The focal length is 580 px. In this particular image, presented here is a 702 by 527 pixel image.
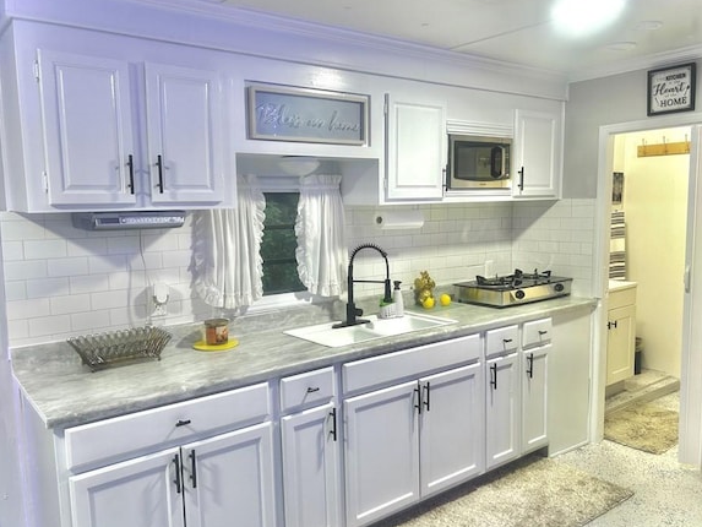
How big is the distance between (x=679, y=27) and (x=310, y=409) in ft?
8.25

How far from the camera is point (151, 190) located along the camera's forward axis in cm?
232

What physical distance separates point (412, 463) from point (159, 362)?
134 centimetres

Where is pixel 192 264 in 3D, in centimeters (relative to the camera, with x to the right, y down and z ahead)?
(-77, 0, 282)

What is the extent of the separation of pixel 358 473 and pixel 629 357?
10.0 ft

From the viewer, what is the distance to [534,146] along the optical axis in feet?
12.3

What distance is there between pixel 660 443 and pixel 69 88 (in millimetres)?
3944

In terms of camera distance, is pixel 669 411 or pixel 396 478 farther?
pixel 669 411

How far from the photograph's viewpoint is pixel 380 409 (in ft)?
9.01

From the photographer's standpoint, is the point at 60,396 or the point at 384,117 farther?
the point at 384,117

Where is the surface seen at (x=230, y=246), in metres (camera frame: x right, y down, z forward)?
(-0.59, -0.08, 2.86)

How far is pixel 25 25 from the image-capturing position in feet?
6.63

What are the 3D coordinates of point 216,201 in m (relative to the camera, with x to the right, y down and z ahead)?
(-0.58, -0.26, 2.48)

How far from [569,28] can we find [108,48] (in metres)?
2.07

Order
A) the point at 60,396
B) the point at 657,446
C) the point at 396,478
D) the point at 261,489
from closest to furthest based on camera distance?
the point at 60,396 → the point at 261,489 → the point at 396,478 → the point at 657,446

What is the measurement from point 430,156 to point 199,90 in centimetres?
137

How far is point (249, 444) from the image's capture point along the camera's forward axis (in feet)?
7.59

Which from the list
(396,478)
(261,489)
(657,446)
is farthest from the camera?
(657,446)

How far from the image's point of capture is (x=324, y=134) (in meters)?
2.80

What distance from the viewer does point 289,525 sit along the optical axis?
2.47 meters

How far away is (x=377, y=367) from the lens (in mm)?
2701

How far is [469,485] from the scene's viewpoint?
10.8ft

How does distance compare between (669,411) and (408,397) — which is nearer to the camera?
(408,397)
